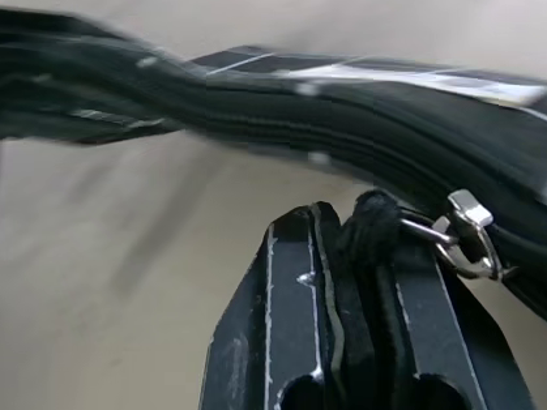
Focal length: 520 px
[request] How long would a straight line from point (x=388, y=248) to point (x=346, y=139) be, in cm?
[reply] 2.9 cm.
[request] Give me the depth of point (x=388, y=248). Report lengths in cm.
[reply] 7.5 cm.
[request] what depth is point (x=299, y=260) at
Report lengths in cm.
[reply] 7.4 cm.
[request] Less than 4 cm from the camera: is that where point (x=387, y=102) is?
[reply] No.
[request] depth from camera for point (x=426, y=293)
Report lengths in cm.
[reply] 6.9 cm.
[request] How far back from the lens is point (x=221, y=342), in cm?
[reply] 6.5 cm.
